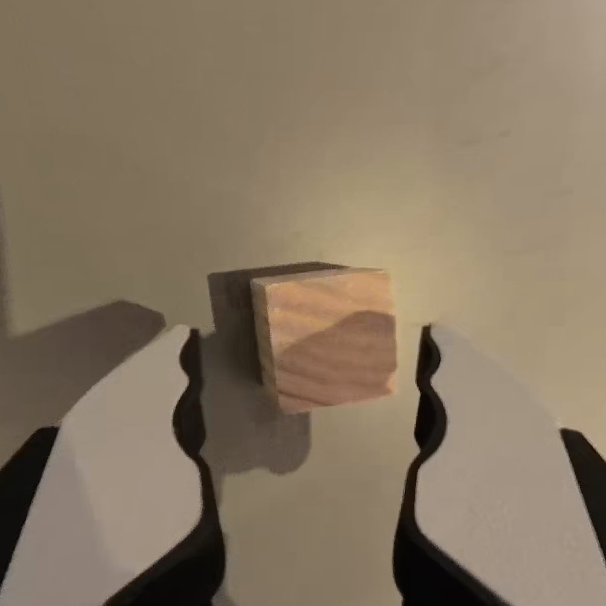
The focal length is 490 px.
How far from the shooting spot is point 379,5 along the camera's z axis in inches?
7.04

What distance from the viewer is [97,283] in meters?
0.17

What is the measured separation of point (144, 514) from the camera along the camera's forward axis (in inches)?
2.77

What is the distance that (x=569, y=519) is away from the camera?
0.07m

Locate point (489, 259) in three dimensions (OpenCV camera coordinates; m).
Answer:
(0.074, -0.015, 0.195)

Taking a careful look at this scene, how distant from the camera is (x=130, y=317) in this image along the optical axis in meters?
0.17

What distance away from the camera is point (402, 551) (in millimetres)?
69

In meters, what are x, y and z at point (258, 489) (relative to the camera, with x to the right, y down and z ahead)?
(-0.017, 0.074, 0.181)

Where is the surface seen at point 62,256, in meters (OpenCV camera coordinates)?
(-0.077, -0.013, 0.162)

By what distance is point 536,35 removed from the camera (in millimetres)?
192

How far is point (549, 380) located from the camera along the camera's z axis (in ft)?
0.68

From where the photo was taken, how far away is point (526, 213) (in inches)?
7.75

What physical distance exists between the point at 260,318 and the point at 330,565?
4.47 inches
